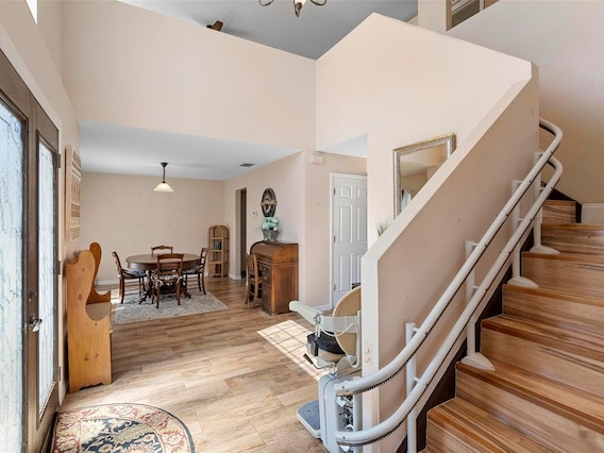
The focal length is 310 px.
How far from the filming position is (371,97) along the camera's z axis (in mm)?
3710

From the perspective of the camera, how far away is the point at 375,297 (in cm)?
136

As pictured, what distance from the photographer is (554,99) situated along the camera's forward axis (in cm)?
292

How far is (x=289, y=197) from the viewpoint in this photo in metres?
4.98

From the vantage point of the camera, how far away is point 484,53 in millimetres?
2539

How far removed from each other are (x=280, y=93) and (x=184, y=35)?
1359 mm

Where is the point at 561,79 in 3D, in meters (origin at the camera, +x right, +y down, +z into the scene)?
(2.45, -1.39, 2.86)

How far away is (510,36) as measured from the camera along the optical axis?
319 centimetres

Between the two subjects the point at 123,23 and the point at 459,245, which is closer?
the point at 459,245

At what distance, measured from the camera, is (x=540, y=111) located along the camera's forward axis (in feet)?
9.79

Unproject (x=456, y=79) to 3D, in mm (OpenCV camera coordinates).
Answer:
(1408, -1339, 2768)

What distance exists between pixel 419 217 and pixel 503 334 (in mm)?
778

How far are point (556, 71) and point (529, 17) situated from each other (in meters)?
0.65

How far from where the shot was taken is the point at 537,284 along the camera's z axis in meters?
1.82

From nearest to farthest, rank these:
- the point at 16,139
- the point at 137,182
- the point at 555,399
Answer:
1. the point at 555,399
2. the point at 16,139
3. the point at 137,182

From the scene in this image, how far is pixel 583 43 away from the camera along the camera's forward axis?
8.88 ft

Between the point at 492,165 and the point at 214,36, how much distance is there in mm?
3748

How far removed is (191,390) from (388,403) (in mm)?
1754

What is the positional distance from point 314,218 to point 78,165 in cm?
296

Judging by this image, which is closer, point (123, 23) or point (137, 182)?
point (123, 23)

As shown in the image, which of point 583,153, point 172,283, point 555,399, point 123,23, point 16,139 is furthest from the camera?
point 172,283

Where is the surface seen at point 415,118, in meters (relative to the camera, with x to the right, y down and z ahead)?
(1.18, -1.13, 3.18)

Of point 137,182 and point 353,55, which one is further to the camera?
point 137,182
